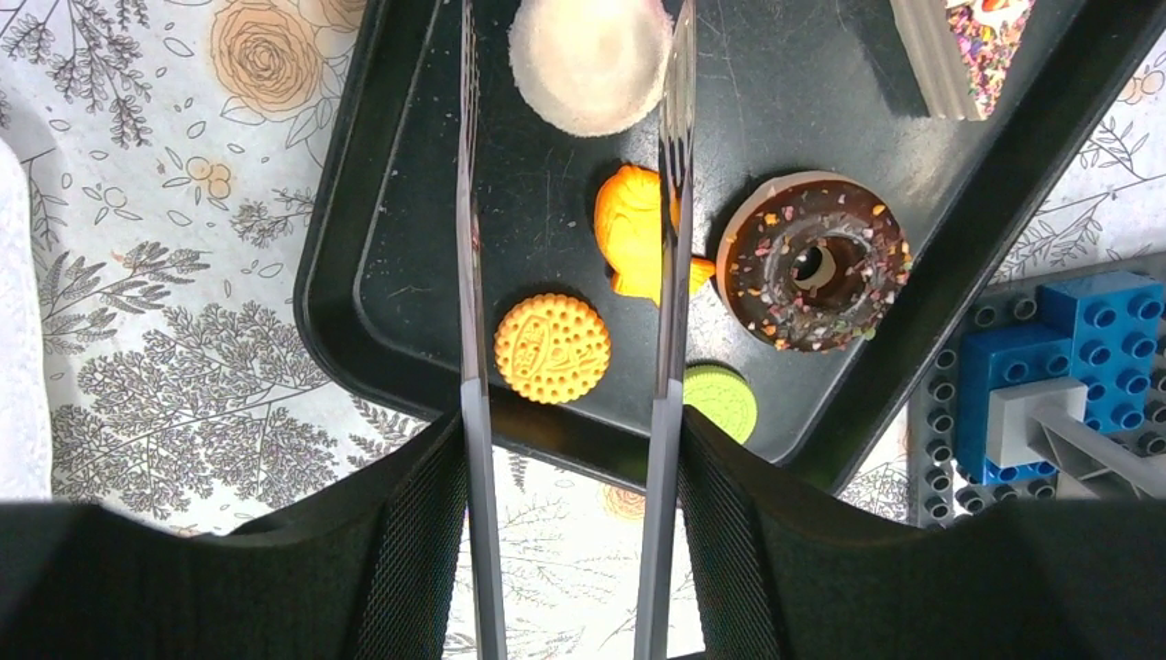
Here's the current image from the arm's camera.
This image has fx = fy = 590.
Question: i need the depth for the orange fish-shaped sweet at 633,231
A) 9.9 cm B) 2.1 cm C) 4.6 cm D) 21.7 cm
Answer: D

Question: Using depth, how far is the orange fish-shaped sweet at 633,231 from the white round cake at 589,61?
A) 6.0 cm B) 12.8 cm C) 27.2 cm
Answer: A

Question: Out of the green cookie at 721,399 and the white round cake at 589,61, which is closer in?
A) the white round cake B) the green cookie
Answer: A

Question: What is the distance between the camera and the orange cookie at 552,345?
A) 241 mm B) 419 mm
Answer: A

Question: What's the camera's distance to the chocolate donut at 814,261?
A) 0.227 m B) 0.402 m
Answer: A

